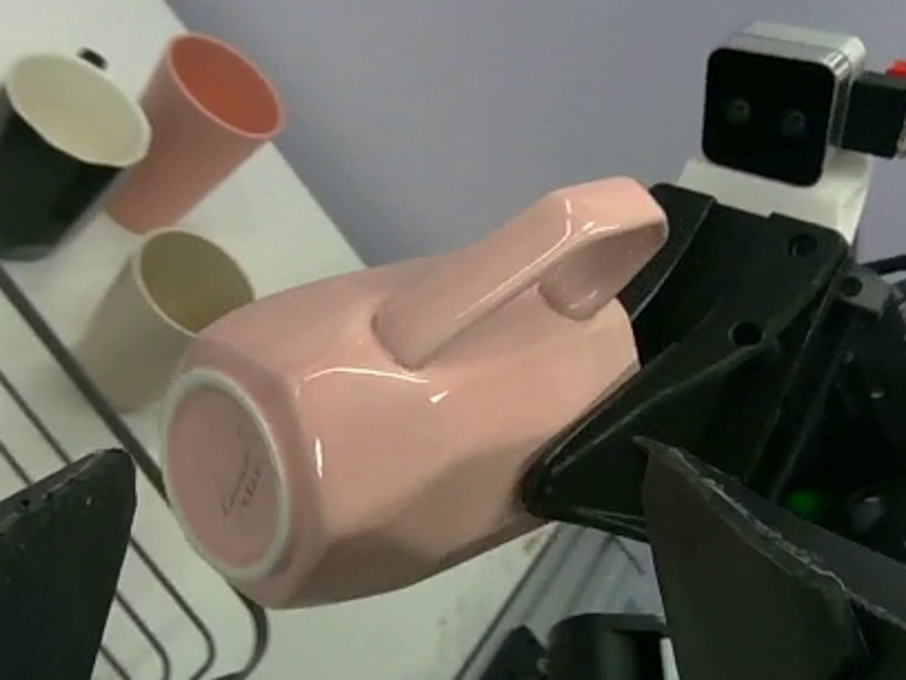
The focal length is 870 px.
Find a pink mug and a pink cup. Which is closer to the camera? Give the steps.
Pink mug: pixel (358, 418), depth ≈ 18.0 cm
Pink cup: pixel (196, 143), depth ≈ 55.5 cm
Comparison: 18.0 < 55.5
Closer to the camera: pink mug
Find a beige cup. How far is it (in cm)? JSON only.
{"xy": [180, 281], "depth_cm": 52.3}
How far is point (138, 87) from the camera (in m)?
0.709
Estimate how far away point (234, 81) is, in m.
0.604
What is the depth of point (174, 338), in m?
0.467
